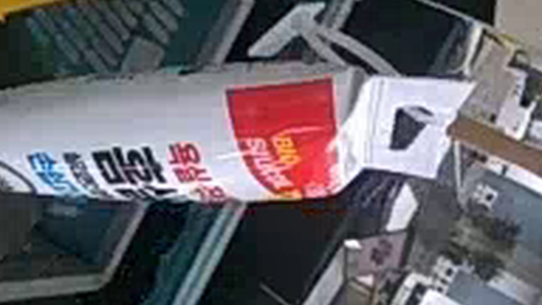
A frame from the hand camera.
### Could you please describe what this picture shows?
A white tube-shaped package with printed lettering and a hanging tab lies over a cluttered background of dark and grey items.

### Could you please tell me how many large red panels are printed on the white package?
One red panel

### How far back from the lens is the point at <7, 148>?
11.5 cm

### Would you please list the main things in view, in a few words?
White printed package, hanging tab, dark and grey background clutter

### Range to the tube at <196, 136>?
10.0 cm

